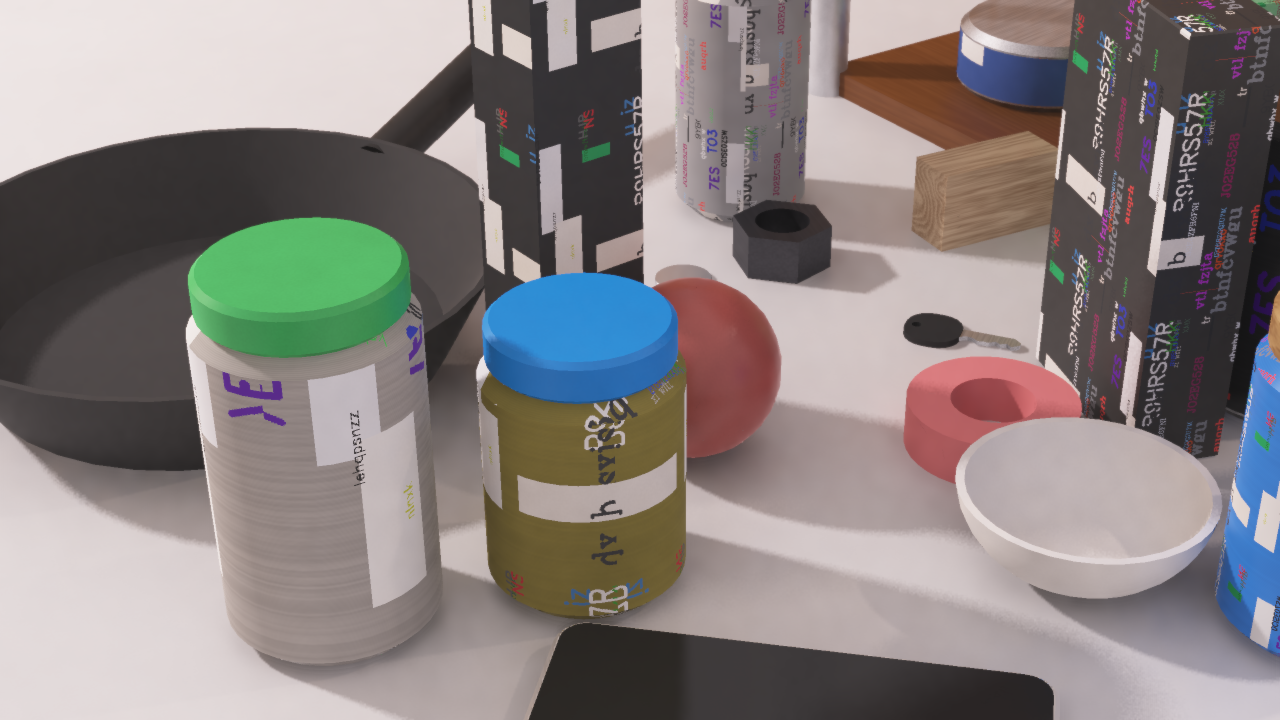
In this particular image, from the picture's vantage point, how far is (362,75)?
1055 millimetres

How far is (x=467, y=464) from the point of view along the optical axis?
720mm

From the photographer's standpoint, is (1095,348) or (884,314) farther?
(884,314)

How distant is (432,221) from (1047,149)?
0.915ft

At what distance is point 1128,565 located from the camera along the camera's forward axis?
61.2 centimetres

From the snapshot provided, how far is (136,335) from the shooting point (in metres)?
0.799

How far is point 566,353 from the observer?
59.2cm

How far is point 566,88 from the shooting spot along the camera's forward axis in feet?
2.192

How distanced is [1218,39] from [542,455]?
0.259 meters

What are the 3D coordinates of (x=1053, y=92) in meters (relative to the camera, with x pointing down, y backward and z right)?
(-0.133, -0.959, 0.206)

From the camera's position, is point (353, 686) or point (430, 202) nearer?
point (353, 686)

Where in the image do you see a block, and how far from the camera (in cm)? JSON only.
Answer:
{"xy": [984, 190], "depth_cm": 86.1}

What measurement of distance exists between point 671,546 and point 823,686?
0.073 metres

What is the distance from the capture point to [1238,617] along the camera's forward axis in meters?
0.620

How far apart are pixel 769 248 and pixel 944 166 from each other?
0.090 m

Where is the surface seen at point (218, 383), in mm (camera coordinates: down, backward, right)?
(7, -568, -124)

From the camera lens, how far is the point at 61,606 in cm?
64.8

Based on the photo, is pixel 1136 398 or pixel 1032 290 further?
pixel 1032 290
